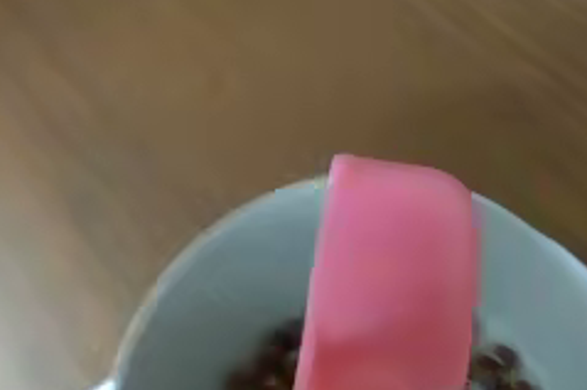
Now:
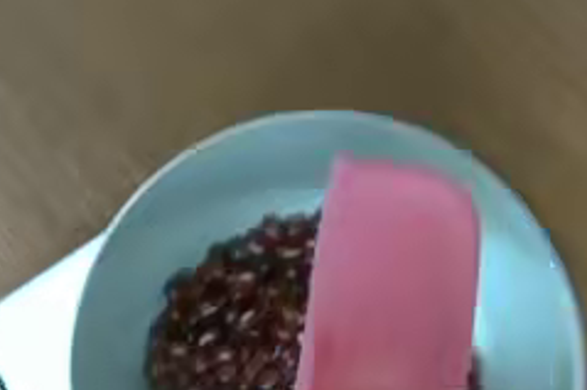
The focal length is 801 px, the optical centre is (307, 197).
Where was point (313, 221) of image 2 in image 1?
hidden
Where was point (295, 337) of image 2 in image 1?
out of view
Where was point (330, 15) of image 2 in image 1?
[412, 111]
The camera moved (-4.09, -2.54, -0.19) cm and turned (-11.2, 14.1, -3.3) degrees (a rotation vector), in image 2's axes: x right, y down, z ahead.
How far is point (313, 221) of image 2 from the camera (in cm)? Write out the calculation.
In image 1: hidden, so can't triangulate
Estimated depth ≈ 23.5 cm
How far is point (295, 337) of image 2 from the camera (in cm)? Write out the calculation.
In image 1: out of view, so can't triangulate
Estimated depth ≈ 22.1 cm
